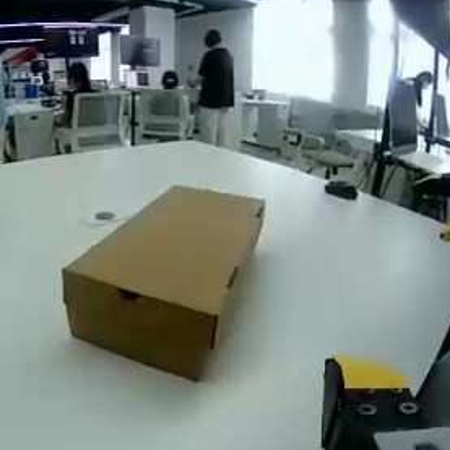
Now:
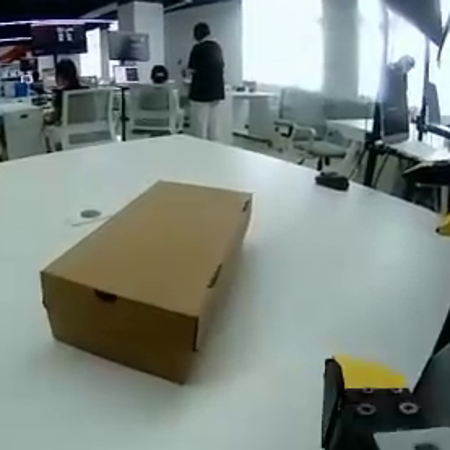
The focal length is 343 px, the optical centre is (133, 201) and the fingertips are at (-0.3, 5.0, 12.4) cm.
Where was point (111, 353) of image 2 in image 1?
[128, 350]
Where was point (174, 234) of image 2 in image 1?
[192, 237]
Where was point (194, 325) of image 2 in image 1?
[213, 323]
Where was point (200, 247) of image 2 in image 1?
[217, 250]
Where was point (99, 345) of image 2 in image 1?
[117, 342]
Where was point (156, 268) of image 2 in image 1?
[176, 269]
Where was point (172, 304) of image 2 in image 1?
[192, 303]
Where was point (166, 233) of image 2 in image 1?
[184, 235]
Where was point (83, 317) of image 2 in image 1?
[103, 314]
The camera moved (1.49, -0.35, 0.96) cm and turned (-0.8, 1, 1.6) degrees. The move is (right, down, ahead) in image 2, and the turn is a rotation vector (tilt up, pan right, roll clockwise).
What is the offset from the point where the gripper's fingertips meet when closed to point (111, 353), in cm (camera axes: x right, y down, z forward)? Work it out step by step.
Same point in image 1: (128, 350)
Lens distortion: too large to triangulate
Depth by eye ≈ 31.5 cm
Right of the camera ≈ -2.2 cm
Down from the camera ≈ 15.0 cm
Offset = (right, down, depth) − fingertips = (-2.2, 15.0, 31.5) − (-0.3, 5.0, 12.4) = (-1.9, 10.0, 19.1) cm
Between the fingers? no
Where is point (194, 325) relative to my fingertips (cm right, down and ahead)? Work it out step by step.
Same point in image 1: (213, 323)
Lens distortion: too large to triangulate
Depth by eye ≈ 25.5 cm
Right of the camera ≈ 4.8 cm
Down from the camera ≈ 9.8 cm
Offset = (right, down, depth) − fingertips = (4.8, 9.8, 25.5) − (-0.3, 5.0, 12.4) = (5.1, 4.8, 13.1) cm
Between the fingers? no
